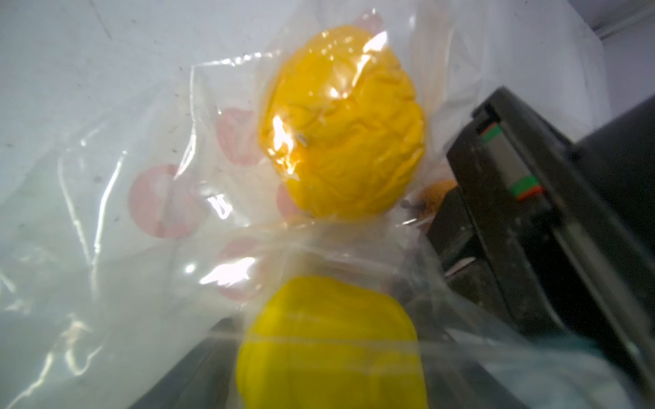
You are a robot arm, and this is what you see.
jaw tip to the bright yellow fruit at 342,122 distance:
78 millimeters
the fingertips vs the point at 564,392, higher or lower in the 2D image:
higher
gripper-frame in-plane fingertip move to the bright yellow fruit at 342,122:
6 millimeters to the right / 73 millimeters up
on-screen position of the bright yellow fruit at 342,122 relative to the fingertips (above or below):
above
